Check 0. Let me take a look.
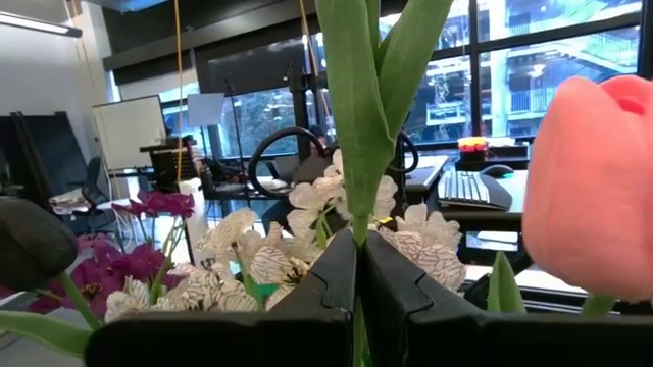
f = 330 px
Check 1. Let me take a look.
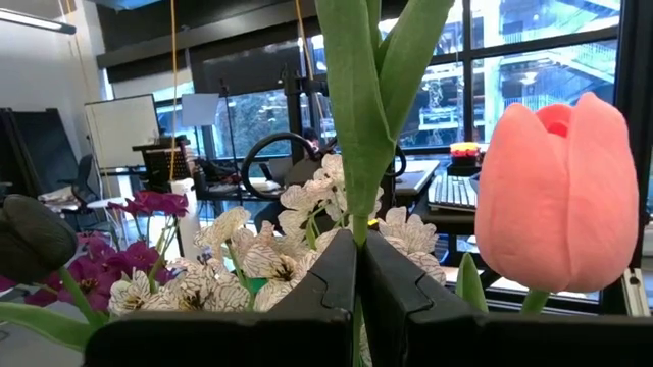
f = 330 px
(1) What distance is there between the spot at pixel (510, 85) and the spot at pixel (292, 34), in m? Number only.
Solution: 2.46
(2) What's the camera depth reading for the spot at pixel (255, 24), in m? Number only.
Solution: 4.04
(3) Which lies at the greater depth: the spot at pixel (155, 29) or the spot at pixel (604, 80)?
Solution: spot at pixel (155, 29)
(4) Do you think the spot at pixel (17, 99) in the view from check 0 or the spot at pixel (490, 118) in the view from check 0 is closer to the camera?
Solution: spot at pixel (490, 118) in the view from check 0
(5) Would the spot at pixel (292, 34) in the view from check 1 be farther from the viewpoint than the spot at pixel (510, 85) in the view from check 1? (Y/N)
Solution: Y
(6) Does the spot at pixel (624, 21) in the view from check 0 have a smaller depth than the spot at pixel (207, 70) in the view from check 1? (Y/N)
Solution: Y
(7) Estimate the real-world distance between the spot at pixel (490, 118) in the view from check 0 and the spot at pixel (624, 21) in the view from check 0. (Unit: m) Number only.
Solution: 1.29
